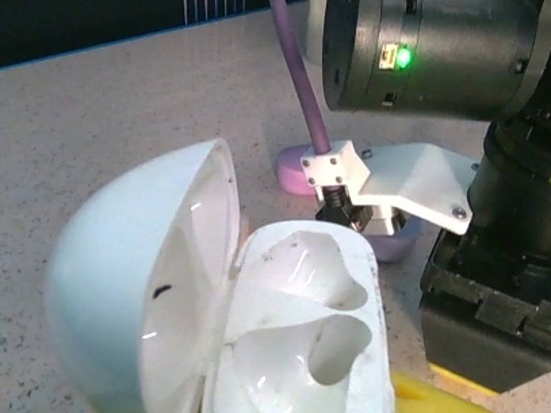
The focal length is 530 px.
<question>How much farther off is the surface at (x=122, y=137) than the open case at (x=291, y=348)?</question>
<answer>Approximately 40.0cm.</answer>
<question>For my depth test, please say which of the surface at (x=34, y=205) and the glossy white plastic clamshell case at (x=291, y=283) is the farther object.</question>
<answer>The surface at (x=34, y=205).</answer>
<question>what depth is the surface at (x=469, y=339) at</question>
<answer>Approximately 22.5cm.</answer>
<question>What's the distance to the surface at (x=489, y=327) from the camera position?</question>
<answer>Approximately 22.1cm.</answer>
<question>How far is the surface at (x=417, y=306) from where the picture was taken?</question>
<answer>Approximately 31.9cm.</answer>
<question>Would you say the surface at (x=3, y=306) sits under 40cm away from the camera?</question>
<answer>Yes.</answer>
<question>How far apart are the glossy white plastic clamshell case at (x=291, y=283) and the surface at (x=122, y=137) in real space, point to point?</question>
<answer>Approximately 41.4cm.</answer>
